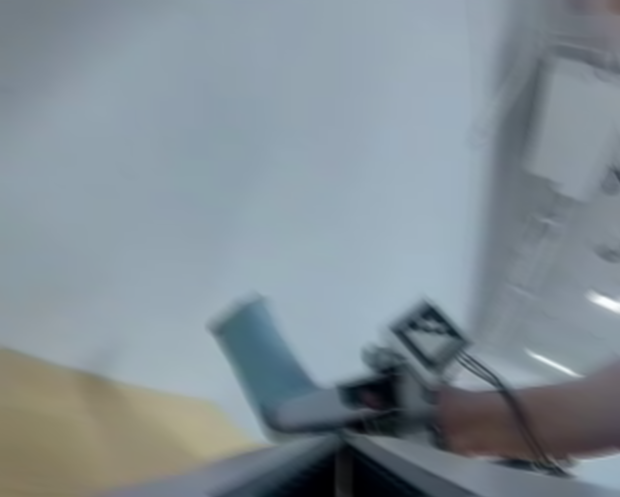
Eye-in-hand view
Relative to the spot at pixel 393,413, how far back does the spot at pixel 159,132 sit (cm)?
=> The depth of the spot at pixel 159,132 minus the depth of the spot at pixel 393,413 comes out to 12.9 centimetres.
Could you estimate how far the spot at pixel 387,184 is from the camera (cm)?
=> The spot at pixel 387,184 has a depth from the camera of 79.1 centimetres.
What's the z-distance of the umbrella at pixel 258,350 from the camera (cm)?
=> The umbrella at pixel 258,350 appears at a camera distance of 27.9 centimetres.
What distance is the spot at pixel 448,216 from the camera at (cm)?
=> Along the camera's viewing axis, the spot at pixel 448,216 is 133.0 centimetres out.
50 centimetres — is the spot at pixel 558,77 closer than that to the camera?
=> no
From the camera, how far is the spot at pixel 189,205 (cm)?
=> The distance from the camera to the spot at pixel 189,205 is 41.2 centimetres.
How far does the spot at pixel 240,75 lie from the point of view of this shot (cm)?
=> Along the camera's viewing axis, the spot at pixel 240,75 is 39.8 centimetres out.
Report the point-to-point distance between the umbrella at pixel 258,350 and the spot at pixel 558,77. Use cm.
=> From the umbrella at pixel 258,350 to the spot at pixel 558,77 it is 210.4 centimetres.
